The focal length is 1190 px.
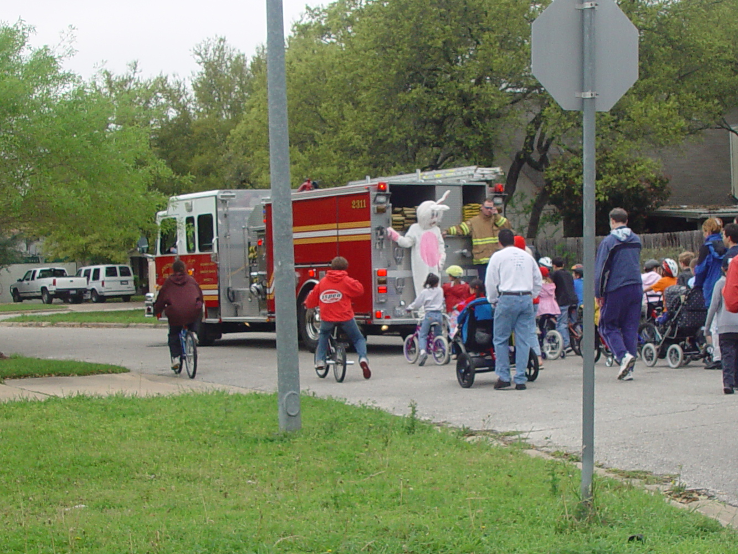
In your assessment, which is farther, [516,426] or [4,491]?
[516,426]

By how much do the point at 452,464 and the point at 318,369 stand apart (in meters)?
7.46

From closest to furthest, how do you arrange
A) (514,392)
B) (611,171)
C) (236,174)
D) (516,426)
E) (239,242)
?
(516,426)
(514,392)
(239,242)
(611,171)
(236,174)

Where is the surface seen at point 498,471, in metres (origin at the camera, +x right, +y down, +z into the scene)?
(0.97, 1.46, 8.91)

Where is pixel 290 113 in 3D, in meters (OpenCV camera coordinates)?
(-3.06, -6.38, 46.89)

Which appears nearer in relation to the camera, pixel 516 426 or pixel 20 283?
pixel 516 426

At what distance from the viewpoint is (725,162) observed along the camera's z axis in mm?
49425

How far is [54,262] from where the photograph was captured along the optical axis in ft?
238

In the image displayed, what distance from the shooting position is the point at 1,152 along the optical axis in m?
18.4

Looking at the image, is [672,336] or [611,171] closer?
[672,336]

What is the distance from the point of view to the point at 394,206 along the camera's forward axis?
2057cm

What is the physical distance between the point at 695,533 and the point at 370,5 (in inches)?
1279

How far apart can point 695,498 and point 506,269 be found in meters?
6.08

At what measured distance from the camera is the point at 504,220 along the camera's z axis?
56.9ft

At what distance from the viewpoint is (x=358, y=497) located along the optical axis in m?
7.88

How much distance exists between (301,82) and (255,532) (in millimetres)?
39853

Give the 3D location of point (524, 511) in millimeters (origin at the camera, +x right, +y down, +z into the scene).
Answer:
(974, 1467, 7419)

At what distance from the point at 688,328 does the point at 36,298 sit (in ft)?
173

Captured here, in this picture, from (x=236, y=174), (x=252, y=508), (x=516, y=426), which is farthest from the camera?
(x=236, y=174)

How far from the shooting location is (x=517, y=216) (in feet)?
143

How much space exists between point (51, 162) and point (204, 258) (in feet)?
17.8

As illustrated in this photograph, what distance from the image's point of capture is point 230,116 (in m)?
60.7

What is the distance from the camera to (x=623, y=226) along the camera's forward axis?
14.9m
